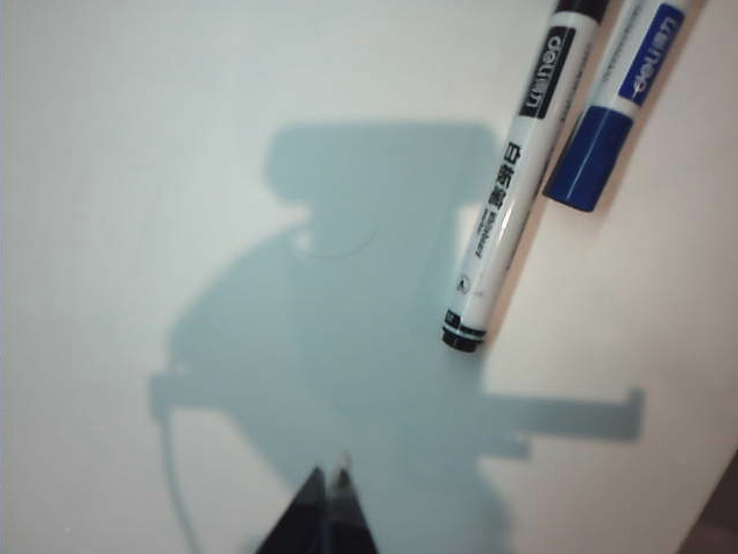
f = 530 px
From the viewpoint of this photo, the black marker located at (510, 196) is 17 centimeters away.
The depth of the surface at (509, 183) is 17 centimeters.
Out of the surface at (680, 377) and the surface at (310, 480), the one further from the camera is the surface at (310, 480).
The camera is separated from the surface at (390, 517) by 21 centimeters.
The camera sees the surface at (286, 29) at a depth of 19 centimeters.
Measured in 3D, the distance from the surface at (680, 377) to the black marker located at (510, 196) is 9 centimeters.
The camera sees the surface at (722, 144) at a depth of 17 centimeters.
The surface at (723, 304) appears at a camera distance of 17 centimeters.
